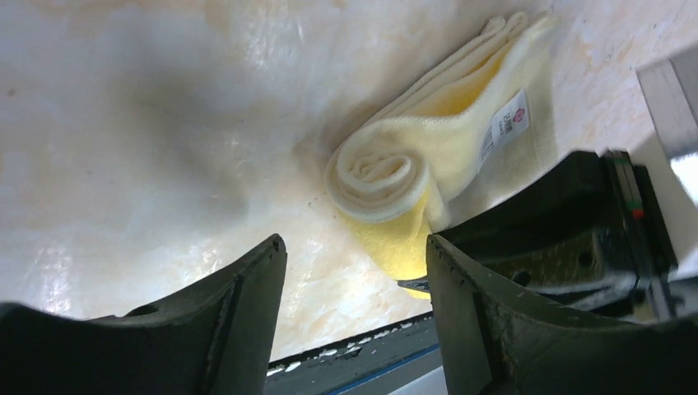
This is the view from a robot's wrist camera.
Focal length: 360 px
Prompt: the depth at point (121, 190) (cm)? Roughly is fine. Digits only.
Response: 12

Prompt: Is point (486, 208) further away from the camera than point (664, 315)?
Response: Yes.

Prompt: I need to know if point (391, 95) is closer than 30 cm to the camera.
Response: Yes.

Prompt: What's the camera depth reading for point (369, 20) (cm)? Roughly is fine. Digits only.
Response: 14

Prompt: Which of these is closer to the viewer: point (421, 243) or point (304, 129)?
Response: point (304, 129)

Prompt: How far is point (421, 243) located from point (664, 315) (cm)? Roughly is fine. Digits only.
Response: 10

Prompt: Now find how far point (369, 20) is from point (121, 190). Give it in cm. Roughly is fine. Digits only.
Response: 11

